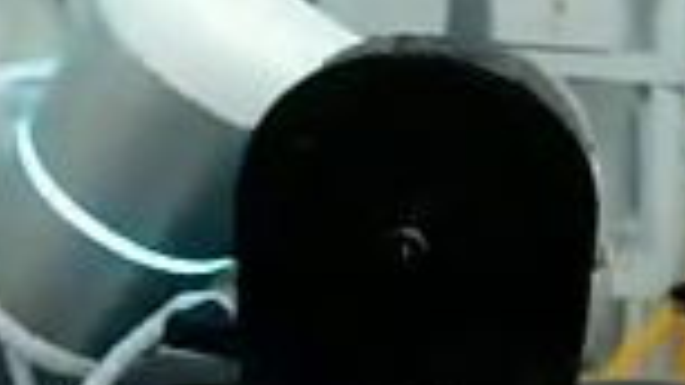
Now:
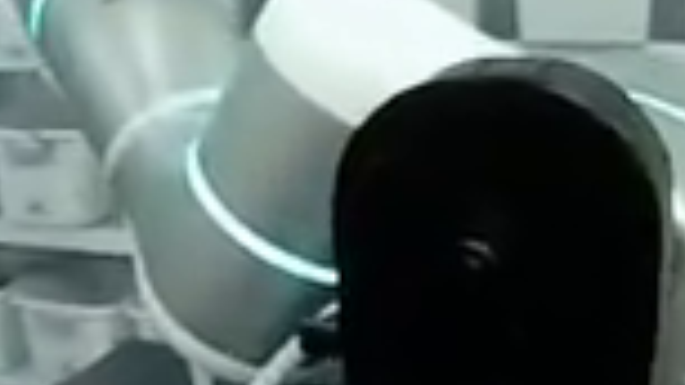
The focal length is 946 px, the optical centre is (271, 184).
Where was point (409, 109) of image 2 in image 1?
[337, 86]
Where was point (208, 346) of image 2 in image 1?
[35, 336]
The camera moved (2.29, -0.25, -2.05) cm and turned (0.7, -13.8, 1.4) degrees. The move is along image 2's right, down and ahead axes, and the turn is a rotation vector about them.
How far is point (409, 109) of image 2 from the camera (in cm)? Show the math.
Same point in image 1: (337, 86)
Lens distortion: small
Corrected for the turn = (337, 86) rotated by (-0.7, 13.8, -1.4) degrees = (572, 89)
Shift in x = 572 - 409 = 163 px
Pixels from centre = 572 - 271 = 301 px
Depth = (focal length · move right - pixels from centre · move ahead) / shift = (946 · 2.29 - 301 · (-2.05)) / 163 = (2166.34 - (-617.05)) / 163 = 2783.39 / 163 = 17.1 cm
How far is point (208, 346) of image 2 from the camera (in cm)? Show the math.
Same point in image 1: (35, 336)
Lens distortion: too large to triangulate
Depth ≈ 39.0 cm
